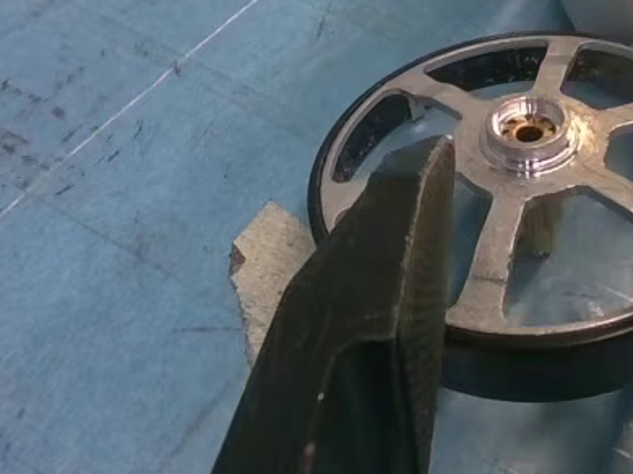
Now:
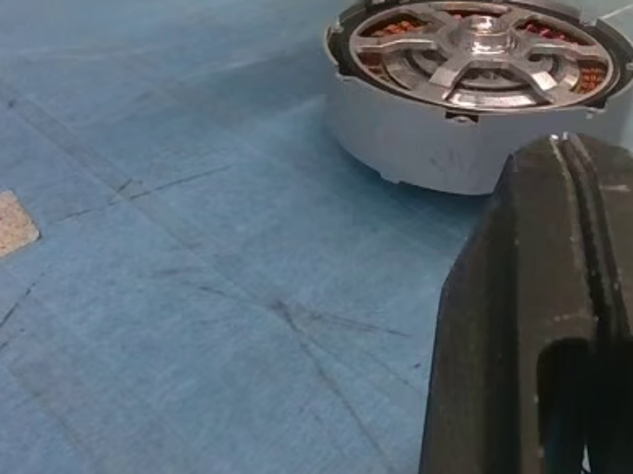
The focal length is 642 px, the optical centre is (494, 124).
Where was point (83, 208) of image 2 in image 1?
hidden
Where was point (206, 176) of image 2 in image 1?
hidden
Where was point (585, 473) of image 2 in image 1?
on the gripper
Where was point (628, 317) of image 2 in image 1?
on the gripper
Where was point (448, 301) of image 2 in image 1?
on the gripper
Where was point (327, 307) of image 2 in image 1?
out of view
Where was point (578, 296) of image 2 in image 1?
on the gripper
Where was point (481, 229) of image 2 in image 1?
on the gripper
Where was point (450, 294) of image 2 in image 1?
on the gripper
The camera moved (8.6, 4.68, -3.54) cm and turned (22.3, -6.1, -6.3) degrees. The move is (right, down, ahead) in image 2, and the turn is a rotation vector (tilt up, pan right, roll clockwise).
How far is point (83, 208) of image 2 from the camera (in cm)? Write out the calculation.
Same point in image 1: hidden, so can't triangulate
Depth ≈ 15.9 cm
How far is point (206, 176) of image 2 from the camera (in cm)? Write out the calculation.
Same point in image 1: hidden, so can't triangulate
Depth ≈ 17.5 cm
